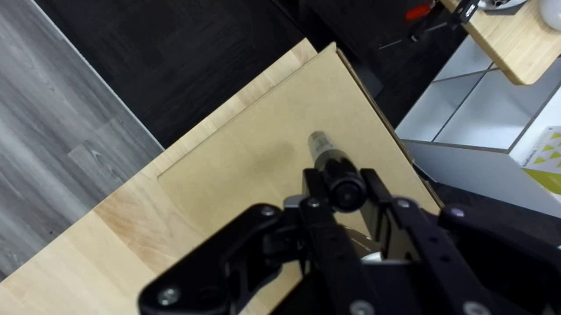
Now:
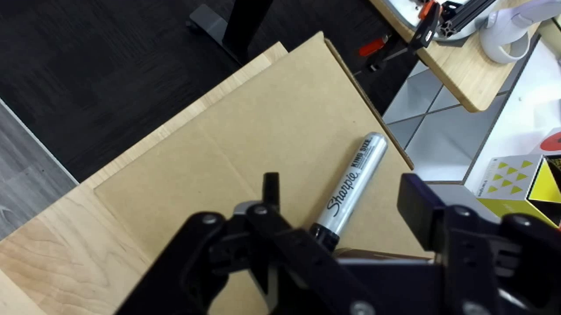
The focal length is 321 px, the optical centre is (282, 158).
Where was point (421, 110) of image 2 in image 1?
[484, 66]
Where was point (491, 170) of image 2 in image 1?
[542, 140]
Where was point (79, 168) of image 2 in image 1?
[150, 120]
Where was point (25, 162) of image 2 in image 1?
[108, 114]
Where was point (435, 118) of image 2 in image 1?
[495, 77]
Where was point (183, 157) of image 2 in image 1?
[217, 155]
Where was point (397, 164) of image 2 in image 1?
[398, 159]
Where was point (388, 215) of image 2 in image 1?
hidden
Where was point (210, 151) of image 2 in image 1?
[237, 151]
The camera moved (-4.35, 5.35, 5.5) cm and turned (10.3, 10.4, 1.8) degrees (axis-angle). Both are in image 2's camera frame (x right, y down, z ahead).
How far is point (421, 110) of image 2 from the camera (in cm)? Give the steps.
In image 1: (484, 66)
Lens distortion: small
Corrected for the turn = (484, 66) rotated by (-10.3, -10.4, -1.8) degrees = (403, 127)
Disparity in x = 403 - 421 = -18 px
Pixels from centre = 403 - 282 = 121 px
Depth = (focal length · move right - pixels from centre · move ahead) / disparity = (321 · (-4.35) - 121 · 5.5) / (-18) = (-1396.35 - 665.5) / (-18) = -2061.85 / (-18) = 114.5 cm
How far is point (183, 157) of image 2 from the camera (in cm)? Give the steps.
In image 1: (217, 155)
Lens distortion: small
Corrected for the turn = (217, 155) rotated by (-10.3, -10.4, -1.8) degrees = (152, 218)
Disparity in y = 218 - 157 = 61 px
Pixels from centre = 218 - 158 = 60 px
Depth = (focal length · move down - pixels from centre · move ahead) / disparity = (321 · 5.35 - 60 · 5.5) / 61 = (1717.35 - 330) / 61 = 1387.35 / 61 = 22.7 cm
